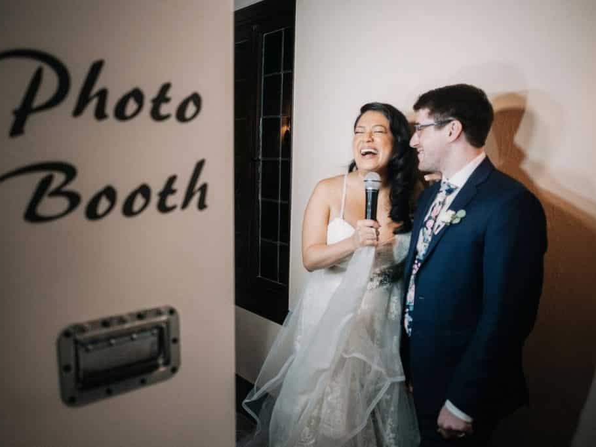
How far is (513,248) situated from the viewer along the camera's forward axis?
49.7 inches

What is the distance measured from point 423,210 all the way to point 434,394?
831mm

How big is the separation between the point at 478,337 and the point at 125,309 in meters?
1.22

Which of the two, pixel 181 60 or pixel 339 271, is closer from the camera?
pixel 181 60

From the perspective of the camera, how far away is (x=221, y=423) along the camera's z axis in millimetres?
887

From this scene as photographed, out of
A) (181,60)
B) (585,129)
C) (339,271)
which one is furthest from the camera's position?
(339,271)

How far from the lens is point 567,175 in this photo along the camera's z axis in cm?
163

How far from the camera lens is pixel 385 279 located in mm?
1993

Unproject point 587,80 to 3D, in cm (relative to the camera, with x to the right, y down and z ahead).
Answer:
(129, -64, 155)

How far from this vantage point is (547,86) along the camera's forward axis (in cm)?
166

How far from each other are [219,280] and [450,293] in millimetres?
997

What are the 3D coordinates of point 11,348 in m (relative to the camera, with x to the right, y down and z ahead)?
(-0.49, 0.21, 0.63)

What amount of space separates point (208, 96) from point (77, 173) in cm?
31

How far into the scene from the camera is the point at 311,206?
2.15m

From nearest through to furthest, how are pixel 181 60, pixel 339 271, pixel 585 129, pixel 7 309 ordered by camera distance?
pixel 7 309, pixel 181 60, pixel 585 129, pixel 339 271

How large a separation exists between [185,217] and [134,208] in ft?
0.35

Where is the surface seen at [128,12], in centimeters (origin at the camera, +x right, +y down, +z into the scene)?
(-32, -40, 69)

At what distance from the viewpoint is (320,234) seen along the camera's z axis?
209 centimetres

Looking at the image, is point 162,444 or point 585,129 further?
point 585,129

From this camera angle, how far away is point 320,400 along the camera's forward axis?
5.85ft

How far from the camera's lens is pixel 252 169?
3557 millimetres

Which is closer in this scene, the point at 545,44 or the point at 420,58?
the point at 545,44

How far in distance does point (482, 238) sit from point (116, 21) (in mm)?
1326
